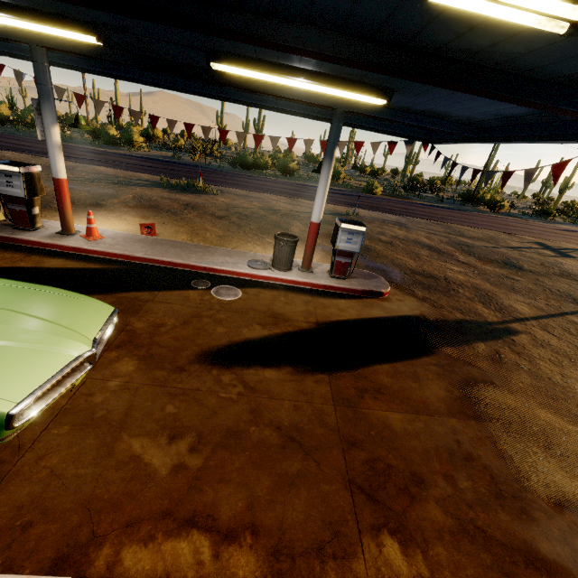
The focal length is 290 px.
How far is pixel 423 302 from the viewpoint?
315 inches

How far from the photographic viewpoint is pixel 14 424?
255cm

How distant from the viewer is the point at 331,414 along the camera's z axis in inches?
161

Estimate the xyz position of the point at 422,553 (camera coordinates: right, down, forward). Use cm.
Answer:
(126, 251, 274)

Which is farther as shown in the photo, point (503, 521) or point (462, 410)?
point (462, 410)

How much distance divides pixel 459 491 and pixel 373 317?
379 centimetres

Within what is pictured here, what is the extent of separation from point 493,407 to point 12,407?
6297mm

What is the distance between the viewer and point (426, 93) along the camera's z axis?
459cm

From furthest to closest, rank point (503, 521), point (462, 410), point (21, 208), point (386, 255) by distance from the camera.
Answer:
1. point (386, 255)
2. point (21, 208)
3. point (462, 410)
4. point (503, 521)

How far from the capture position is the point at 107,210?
32.9ft

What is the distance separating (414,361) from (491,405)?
1326 mm

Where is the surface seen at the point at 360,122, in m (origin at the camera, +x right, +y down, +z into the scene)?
(2.12, -4.91, 8.52)

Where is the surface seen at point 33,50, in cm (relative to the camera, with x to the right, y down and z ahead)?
(-509, -476, 576)

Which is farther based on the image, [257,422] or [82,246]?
[82,246]

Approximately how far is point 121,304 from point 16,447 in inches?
113

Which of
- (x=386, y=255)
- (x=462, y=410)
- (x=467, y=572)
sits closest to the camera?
(x=467, y=572)

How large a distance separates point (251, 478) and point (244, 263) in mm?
5466

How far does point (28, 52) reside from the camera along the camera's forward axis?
7648 millimetres

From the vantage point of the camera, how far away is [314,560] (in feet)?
8.38

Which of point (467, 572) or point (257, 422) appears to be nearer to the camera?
point (467, 572)

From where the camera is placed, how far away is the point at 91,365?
3273 mm

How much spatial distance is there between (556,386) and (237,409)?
612cm

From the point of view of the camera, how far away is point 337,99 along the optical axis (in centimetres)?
623
